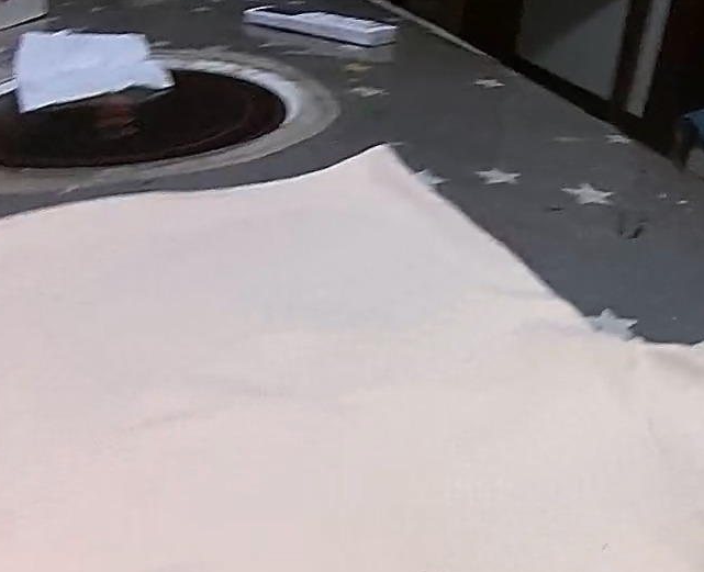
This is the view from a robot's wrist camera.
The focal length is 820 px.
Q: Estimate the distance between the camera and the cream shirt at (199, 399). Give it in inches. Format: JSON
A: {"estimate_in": 9.8}
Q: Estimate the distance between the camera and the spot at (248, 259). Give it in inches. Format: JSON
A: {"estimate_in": 13.0}
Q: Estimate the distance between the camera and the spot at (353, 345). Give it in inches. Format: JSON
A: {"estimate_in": 11.0}
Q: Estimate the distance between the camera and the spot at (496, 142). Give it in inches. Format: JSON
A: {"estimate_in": 20.1}
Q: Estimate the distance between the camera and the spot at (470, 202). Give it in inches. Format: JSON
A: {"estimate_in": 16.3}
